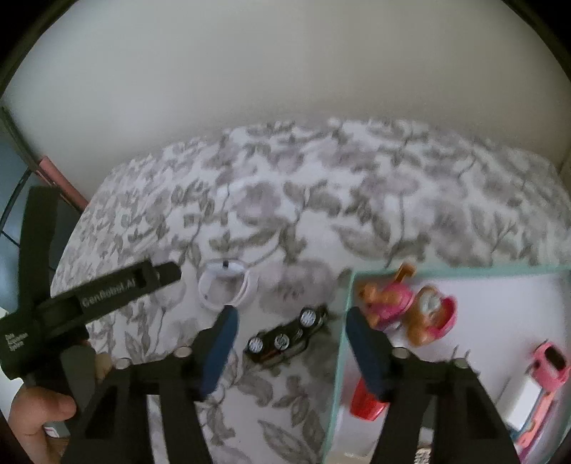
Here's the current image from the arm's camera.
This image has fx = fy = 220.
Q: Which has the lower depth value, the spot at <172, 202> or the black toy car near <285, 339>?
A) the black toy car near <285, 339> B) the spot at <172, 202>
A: A)
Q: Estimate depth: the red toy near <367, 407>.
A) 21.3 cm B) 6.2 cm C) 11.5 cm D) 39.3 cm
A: C)
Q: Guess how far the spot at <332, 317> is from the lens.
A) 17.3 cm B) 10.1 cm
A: A)
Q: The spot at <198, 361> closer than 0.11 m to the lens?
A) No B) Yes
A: B)
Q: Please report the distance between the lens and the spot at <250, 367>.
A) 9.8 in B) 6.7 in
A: B)
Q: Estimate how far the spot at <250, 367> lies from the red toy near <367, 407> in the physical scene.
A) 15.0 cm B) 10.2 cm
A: B)
